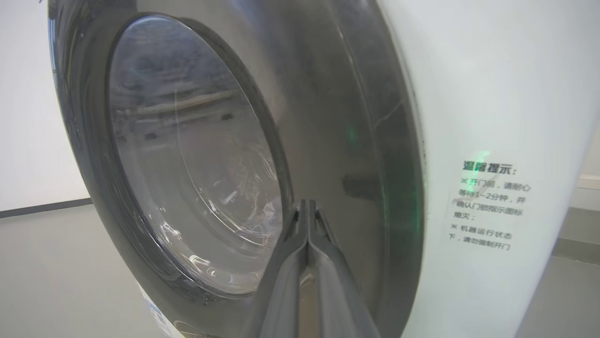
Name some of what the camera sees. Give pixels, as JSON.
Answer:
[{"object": "printed notice", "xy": [490, 207]}]

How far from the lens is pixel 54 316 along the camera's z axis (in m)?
0.56
